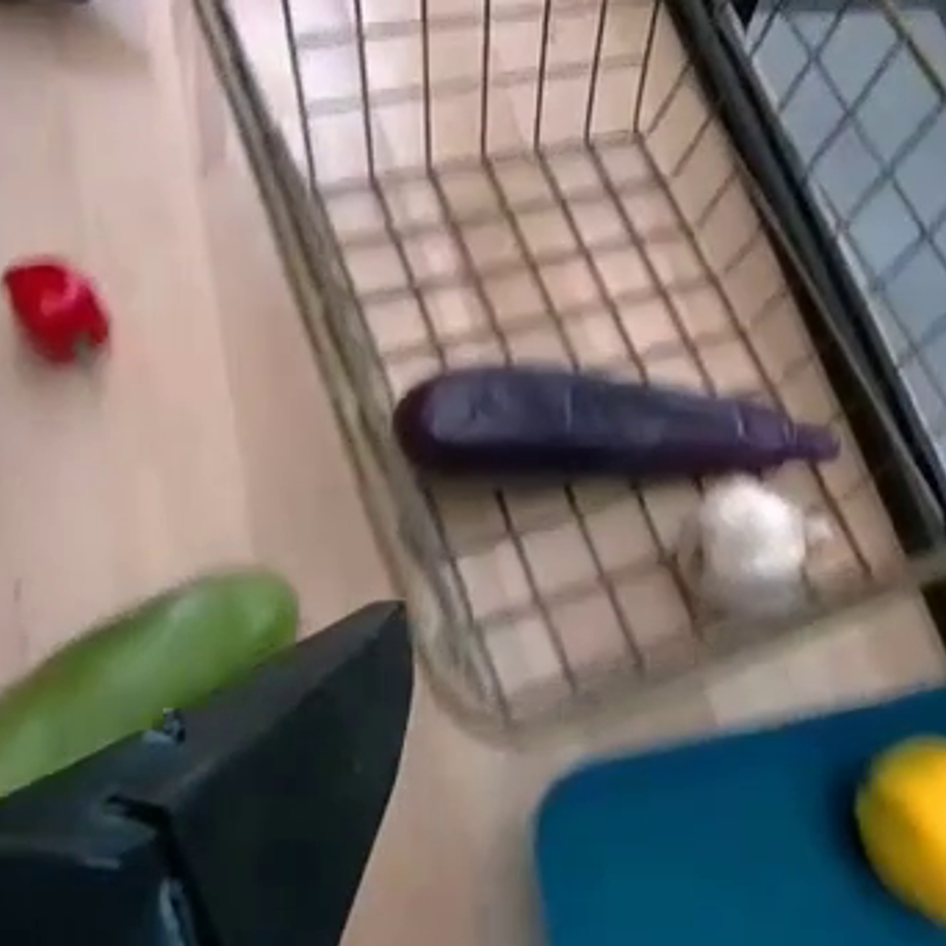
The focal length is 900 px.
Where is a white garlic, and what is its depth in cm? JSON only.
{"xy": [756, 535], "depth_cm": 30.6}
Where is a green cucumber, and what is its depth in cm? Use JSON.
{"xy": [172, 648], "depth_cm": 25.9}
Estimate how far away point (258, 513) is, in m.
0.318
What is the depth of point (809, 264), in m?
0.398
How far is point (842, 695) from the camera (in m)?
0.334
